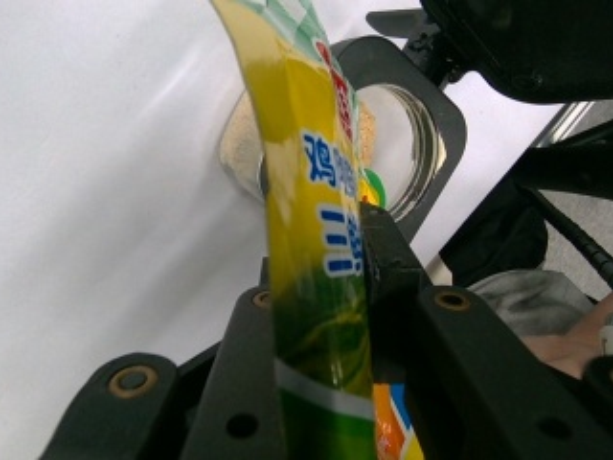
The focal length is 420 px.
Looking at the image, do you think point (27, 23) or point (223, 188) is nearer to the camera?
point (27, 23)

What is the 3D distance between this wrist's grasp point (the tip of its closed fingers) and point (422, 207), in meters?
0.081

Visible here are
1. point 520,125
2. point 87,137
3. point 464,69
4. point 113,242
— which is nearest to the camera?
point 464,69

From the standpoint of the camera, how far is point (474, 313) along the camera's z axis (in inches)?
2.86

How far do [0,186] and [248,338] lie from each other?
0.169 meters

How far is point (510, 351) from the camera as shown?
0.206ft

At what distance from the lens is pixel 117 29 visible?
0.178 m

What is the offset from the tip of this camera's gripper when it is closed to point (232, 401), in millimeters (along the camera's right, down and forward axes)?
(-16, 21, -56)

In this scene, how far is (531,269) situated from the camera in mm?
403

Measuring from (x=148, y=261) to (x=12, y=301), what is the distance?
6.5 centimetres

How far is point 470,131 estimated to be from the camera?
0.929 ft

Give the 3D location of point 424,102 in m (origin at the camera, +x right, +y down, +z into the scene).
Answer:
(0.045, -0.049, 0.161)

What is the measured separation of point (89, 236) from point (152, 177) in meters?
0.042

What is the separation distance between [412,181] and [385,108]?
79mm

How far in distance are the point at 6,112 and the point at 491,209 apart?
35.8 centimetres

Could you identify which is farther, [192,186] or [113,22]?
[192,186]

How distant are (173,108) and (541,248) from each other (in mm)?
354

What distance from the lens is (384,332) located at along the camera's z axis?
86 millimetres

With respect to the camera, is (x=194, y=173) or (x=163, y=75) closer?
(x=163, y=75)

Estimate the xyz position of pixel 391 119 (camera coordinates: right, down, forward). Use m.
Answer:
(0.050, -0.065, 0.246)

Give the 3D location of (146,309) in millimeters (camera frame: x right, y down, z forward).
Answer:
(-88, 44, 226)

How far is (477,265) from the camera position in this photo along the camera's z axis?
0.373m

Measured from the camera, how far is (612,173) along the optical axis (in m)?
0.409

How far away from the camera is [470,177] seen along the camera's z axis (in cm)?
29.9

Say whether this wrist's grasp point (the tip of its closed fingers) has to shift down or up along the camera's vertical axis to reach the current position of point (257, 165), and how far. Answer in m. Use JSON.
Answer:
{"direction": "up", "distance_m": 0.032}

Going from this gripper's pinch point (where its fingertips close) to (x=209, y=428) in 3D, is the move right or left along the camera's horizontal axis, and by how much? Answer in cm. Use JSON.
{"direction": "left", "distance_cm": 1.8}

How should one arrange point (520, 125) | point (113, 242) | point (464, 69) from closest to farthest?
point (464, 69) → point (113, 242) → point (520, 125)
